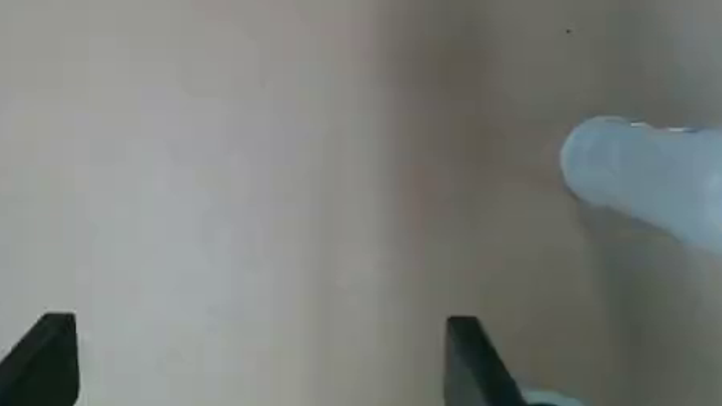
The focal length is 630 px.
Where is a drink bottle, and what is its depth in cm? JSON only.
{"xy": [684, 185], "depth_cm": 43.0}
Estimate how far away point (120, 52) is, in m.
0.612
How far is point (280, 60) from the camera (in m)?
0.612
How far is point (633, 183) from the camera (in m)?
0.495
